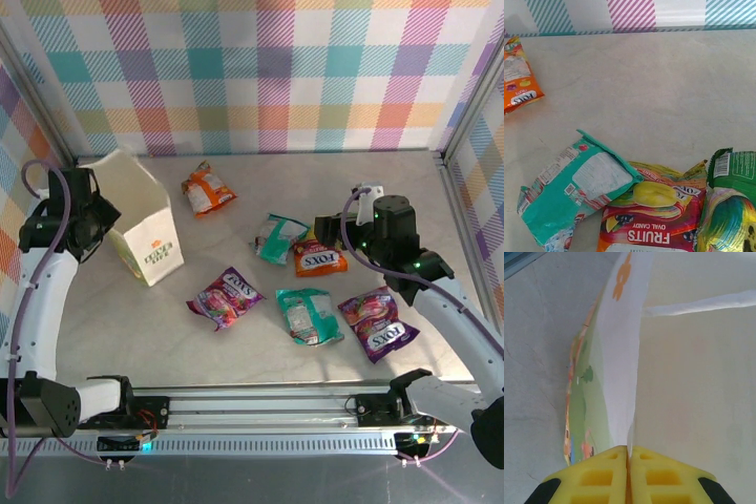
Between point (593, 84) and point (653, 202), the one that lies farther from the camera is point (593, 84).
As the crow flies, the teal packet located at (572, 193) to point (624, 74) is 242 millimeters.
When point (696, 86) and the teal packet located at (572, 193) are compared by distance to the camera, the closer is the teal packet located at (572, 193).
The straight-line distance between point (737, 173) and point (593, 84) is 277 millimeters.
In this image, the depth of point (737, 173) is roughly 302 millimeters.
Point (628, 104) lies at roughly 440 millimeters from the camera.
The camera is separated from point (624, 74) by 480 millimeters.
